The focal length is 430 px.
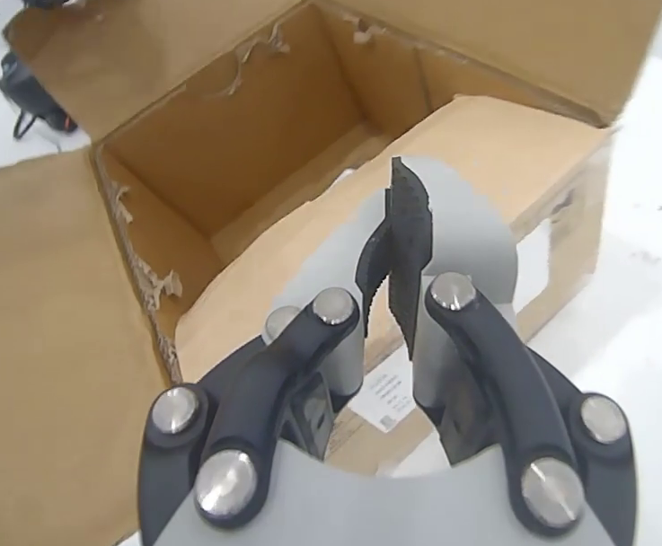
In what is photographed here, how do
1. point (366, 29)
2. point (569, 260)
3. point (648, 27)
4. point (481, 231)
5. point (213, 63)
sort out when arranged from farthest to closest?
point (213, 63) > point (366, 29) > point (569, 260) > point (648, 27) > point (481, 231)

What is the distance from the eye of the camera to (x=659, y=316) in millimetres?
271

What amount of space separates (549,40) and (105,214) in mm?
290

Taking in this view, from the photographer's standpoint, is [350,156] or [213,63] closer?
[213,63]

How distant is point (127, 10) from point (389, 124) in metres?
0.25

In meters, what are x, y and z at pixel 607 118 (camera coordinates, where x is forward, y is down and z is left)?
(0.184, -0.073, -0.134)

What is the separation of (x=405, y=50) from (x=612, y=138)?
0.17m

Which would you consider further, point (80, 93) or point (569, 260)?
point (80, 93)

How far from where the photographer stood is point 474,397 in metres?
0.08

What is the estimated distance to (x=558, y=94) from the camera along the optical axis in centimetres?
20.4

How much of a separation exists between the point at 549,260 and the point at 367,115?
289 millimetres

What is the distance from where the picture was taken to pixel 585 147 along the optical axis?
184 mm

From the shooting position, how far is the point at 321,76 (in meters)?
0.42

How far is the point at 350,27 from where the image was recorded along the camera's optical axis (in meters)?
0.35

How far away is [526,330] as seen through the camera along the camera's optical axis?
289 millimetres

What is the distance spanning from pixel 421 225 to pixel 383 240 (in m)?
0.01

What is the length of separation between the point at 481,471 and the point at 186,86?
39.2cm

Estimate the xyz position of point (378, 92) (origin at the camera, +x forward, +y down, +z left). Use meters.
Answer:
(0.388, -0.169, -0.040)

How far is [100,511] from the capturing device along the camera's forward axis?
0.19 m

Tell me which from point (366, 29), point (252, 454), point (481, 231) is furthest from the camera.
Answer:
point (366, 29)

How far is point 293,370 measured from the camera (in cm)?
8.1

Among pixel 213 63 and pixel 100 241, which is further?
pixel 213 63

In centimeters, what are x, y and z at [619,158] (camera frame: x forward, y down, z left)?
(32.7, -9.4, -24.6)
